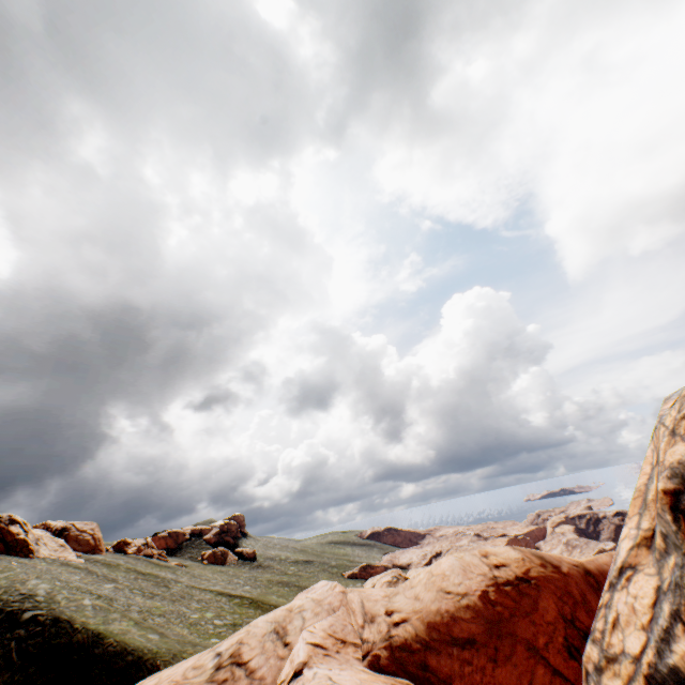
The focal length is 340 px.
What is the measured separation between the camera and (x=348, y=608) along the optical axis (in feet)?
53.8

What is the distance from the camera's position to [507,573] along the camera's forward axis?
14.8m

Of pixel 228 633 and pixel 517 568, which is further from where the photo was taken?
pixel 228 633

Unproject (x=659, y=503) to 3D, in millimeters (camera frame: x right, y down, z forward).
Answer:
(7644, 3880, 8250)

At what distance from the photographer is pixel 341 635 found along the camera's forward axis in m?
14.6

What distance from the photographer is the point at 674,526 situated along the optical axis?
788cm

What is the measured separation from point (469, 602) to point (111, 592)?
52353mm

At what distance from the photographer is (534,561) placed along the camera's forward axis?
15250 millimetres

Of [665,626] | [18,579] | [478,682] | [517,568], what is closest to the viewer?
[665,626]

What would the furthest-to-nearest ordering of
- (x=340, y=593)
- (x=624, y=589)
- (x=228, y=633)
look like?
(x=228, y=633) > (x=340, y=593) > (x=624, y=589)

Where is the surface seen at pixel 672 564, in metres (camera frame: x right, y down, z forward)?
(7.50, 5.05, 7.78)

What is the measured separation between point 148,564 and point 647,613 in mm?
77262

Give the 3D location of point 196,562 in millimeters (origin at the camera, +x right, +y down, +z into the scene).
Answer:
(-33219, 50010, 77875)

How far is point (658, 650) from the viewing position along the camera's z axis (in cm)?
721

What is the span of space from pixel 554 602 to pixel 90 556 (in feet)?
244

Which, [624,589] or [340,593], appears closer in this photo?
[624,589]

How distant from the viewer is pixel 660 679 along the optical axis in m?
6.96

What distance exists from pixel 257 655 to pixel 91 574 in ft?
172

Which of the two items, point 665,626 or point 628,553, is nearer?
point 665,626

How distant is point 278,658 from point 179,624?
3843 centimetres

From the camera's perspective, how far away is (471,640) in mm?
13023

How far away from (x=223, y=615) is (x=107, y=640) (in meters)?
29.3

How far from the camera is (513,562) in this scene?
15289mm
